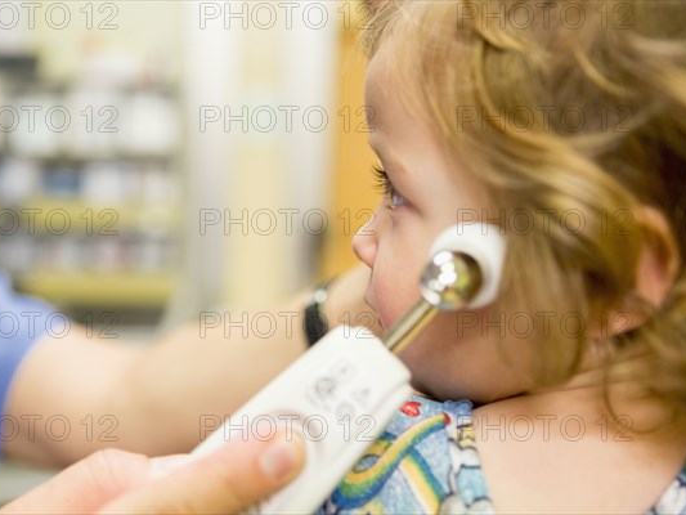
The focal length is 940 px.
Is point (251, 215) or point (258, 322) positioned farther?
point (251, 215)

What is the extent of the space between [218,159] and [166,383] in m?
1.37

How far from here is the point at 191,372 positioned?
84cm

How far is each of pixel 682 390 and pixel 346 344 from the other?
180 millimetres

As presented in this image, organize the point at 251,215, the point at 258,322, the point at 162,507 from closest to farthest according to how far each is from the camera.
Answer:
the point at 162,507
the point at 258,322
the point at 251,215

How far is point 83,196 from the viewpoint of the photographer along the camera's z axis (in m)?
2.09

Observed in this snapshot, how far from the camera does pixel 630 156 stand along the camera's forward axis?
1.45 ft

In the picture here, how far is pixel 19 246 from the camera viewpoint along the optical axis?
6.86ft

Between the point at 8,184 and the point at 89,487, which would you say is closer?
the point at 89,487

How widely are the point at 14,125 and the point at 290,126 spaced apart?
0.62 metres

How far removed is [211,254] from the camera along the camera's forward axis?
220cm

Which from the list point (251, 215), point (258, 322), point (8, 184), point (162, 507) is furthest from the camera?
point (251, 215)

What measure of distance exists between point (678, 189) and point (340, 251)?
1822 mm

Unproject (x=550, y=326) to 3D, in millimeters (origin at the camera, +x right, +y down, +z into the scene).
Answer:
(102, 34, 463)

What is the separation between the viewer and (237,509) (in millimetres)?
416

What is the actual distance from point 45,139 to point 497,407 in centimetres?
179

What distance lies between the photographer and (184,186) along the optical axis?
2165 mm

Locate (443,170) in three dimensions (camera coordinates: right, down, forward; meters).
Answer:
(0.05, -0.04, 0.47)

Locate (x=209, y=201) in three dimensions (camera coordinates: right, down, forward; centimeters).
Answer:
(-31, -13, 215)

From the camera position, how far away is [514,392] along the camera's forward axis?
500 mm

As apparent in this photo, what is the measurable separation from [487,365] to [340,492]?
0.34ft

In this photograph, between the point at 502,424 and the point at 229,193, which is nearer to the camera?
the point at 502,424

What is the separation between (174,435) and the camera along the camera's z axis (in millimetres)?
817
